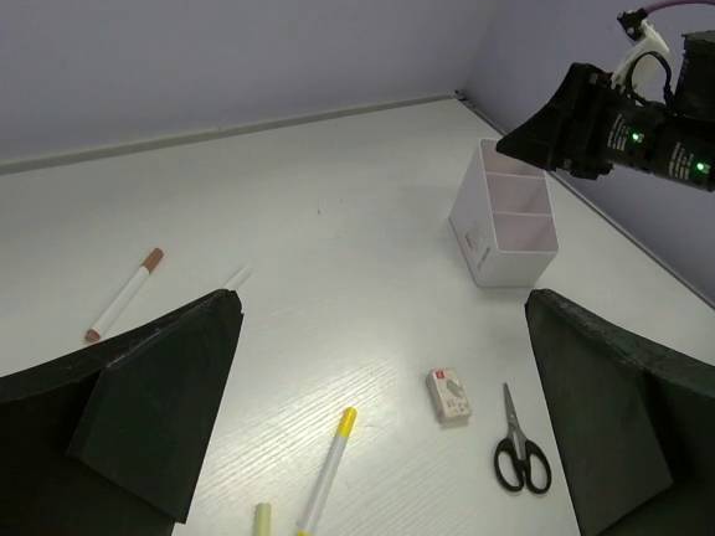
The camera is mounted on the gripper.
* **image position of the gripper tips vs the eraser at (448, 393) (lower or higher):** higher
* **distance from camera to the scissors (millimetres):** 490
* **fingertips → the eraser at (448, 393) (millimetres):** 382
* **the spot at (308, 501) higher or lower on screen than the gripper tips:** lower
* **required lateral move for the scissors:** right
